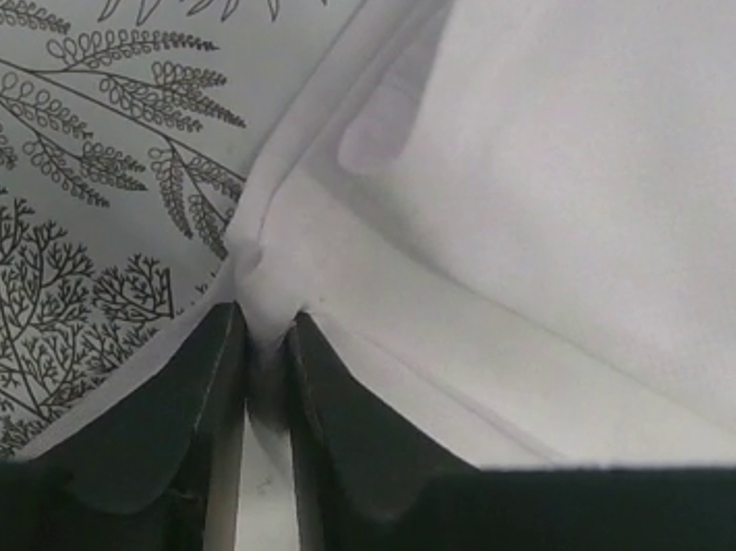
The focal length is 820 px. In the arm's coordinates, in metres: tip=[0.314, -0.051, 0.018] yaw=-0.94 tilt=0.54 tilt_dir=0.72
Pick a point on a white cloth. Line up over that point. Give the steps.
White cloth: pixel (645, 239)
Spot straight below the gripper: (262, 318)
Error right in the image ~ 0.067 m
Error up in the image ~ 0.019 m
Image right, in the arm's axes = (cos(yaw), sin(yaw)) = (cos(-0.94), sin(-0.94)) = (0.590, -0.808)
Image up, in the arm's axes = (-sin(yaw), cos(yaw)) = (0.808, 0.590)
Move = error right * image right + error up * image up = 0.067 * (0.590, -0.808) + 0.019 * (0.808, 0.590) = (0.055, -0.043) m
Target = tip + move = (0.314, -0.051) + (0.055, -0.043) = (0.369, -0.094) m
Length of the move = sqrt(0.055**2 + (-0.043)**2) = 0.070 m
Lined up before the move (within 0.02 m)? 0.070 >= 0.02, so no
